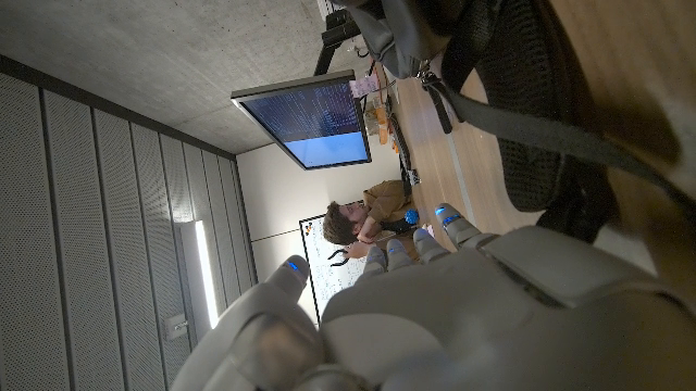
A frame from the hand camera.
the spot at (235,181) camera range: 8.2 feet
the backpack at (522,98) z distance from camera: 0.4 feet
the spot at (177,58) distance to camera: 4.2 feet
lens-to-spot at (208,311) distance: 5.4 feet
nearer the camera, the spot at (347,77) or the spot at (101,166): the spot at (347,77)
